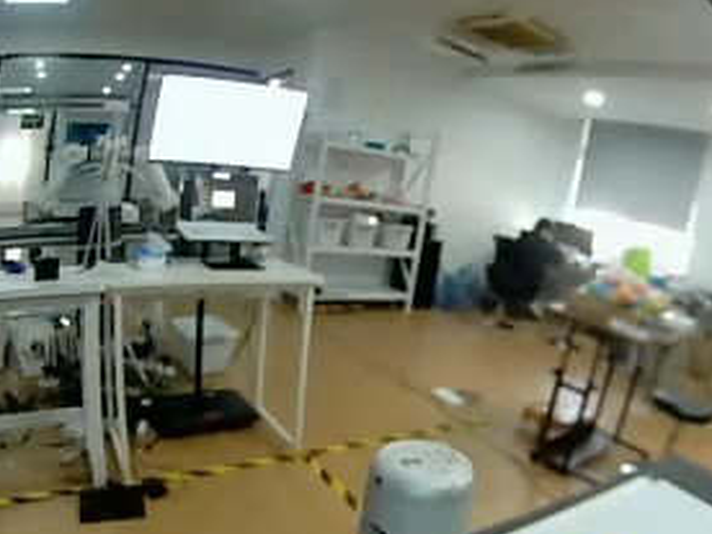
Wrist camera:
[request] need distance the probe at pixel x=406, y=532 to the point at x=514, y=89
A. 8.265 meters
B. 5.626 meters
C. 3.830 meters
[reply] B.
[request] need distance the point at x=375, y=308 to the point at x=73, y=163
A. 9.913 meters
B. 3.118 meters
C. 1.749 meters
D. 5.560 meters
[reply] B.
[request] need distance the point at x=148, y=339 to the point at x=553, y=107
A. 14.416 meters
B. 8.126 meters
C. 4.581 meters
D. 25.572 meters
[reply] C.
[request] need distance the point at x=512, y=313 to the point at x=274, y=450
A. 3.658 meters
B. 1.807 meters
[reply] A.
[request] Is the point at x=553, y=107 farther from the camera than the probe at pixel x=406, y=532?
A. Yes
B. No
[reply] A.
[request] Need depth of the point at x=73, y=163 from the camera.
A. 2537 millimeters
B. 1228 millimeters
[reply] A.
